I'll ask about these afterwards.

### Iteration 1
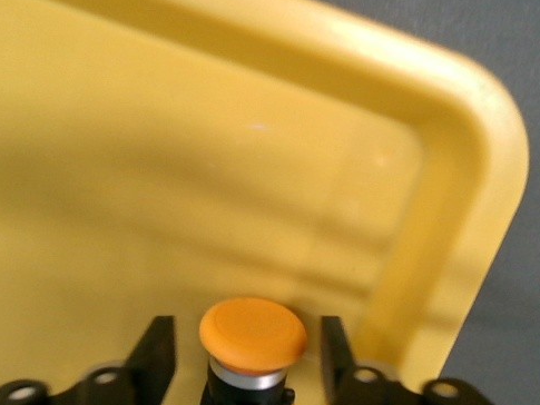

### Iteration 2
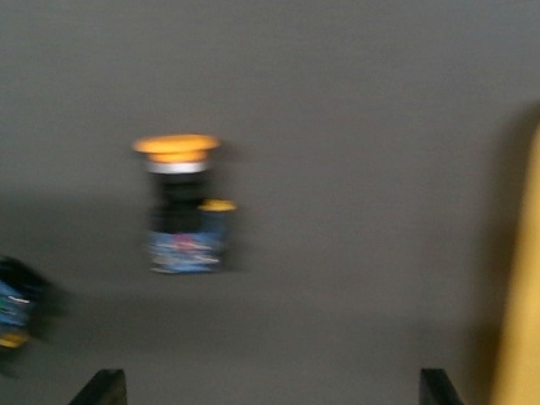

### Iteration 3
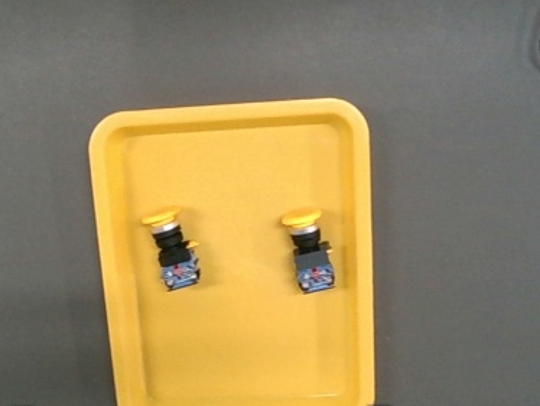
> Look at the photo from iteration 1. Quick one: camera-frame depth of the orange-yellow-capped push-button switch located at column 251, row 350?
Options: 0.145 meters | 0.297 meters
0.145 meters
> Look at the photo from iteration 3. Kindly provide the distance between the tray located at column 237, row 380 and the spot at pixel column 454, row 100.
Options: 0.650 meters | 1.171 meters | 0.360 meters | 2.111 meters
0.360 meters
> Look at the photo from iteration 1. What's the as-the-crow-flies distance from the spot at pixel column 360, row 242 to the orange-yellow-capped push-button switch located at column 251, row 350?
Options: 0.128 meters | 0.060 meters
0.060 meters
